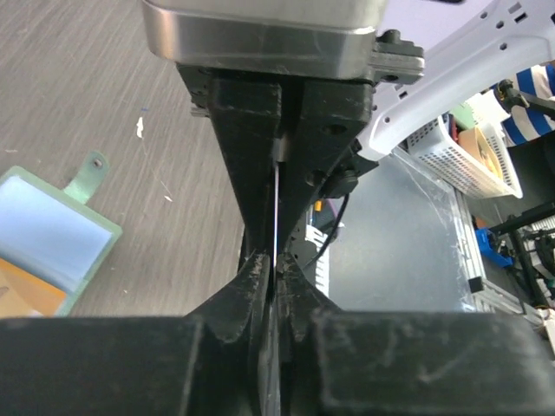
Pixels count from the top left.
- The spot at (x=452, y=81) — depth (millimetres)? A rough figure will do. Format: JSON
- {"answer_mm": 336}
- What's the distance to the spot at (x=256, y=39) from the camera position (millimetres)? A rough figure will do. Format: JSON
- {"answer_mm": 101}
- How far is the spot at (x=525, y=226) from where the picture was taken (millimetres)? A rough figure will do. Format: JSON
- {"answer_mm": 3422}
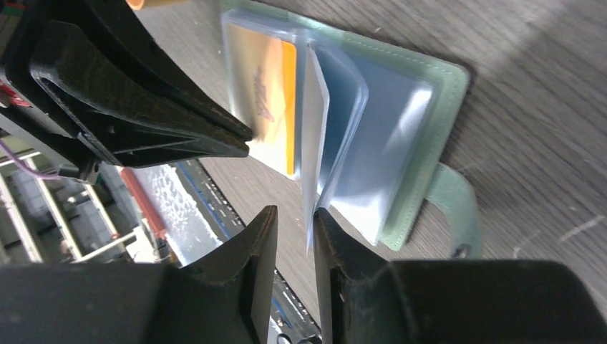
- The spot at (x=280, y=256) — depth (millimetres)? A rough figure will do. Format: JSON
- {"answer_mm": 317}
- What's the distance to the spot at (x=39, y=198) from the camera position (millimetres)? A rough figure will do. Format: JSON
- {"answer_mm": 3500}
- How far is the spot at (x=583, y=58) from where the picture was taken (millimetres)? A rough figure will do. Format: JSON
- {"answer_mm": 87}
